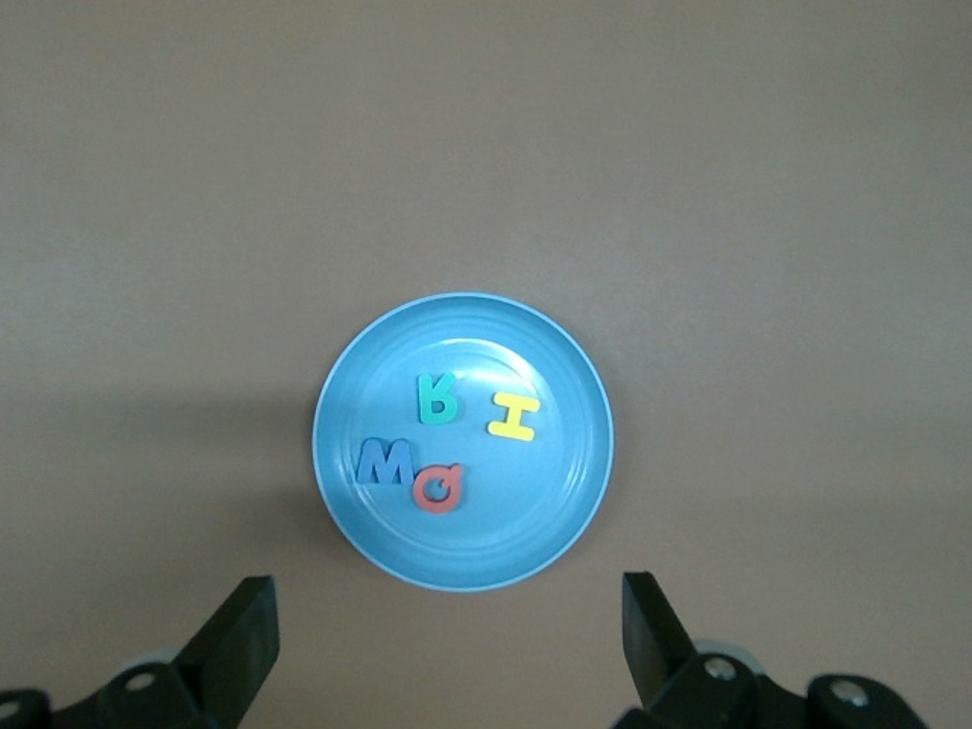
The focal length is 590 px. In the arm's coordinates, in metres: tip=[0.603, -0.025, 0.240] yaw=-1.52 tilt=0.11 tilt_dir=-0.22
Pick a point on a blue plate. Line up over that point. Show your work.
Blue plate: pixel (463, 444)
Spot straight below the gripper: (459, 451)
Error right in the picture ≈ 0.003 m
Error up in the picture ≈ 0.006 m
Picture right, in the arm's axes = (cos(yaw), sin(yaw)) = (cos(-1.52), sin(-1.52)) = (0.051, -0.999)
Picture up, in the arm's axes = (-sin(yaw), cos(yaw)) = (0.999, 0.051)
Move = error right × picture right + error up × picture up = 0.003 × (0.051, -0.999) + 0.006 × (0.999, 0.051) = (0.006, -0.003) m
New position = tip + move = (0.603, -0.025) + (0.006, -0.003) = (0.609, -0.028) m
Distance to move = √(0.006² + (-0.003)²) = 0.007 m
Lined up before the move (within 0.02 m)? 0.007 < 0.02, so yes
